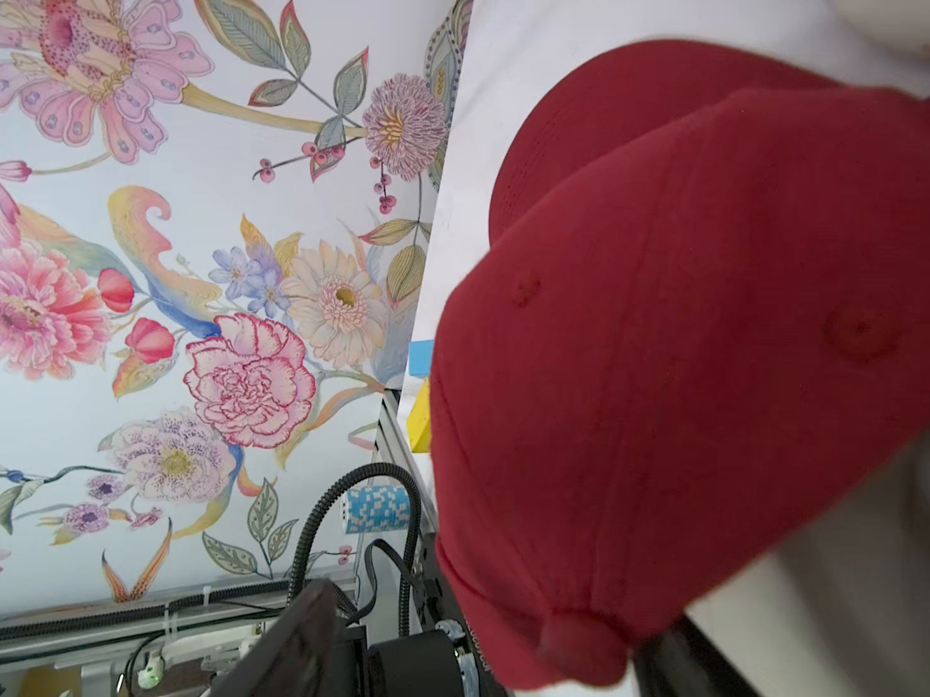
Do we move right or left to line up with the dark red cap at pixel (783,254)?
right
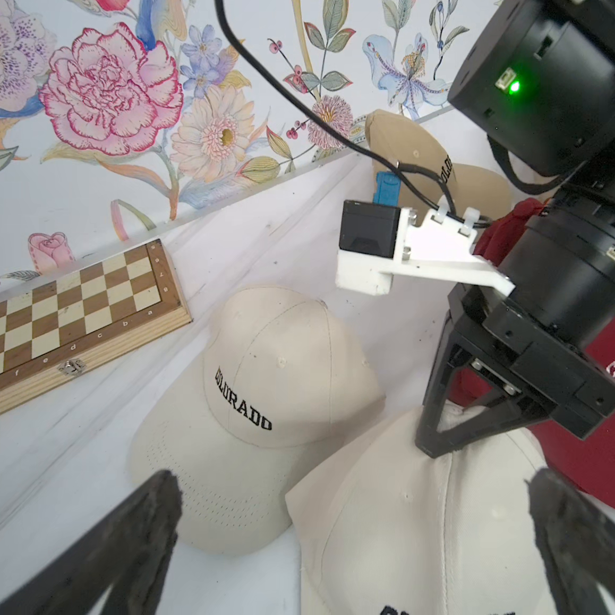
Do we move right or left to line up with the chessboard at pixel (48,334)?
left
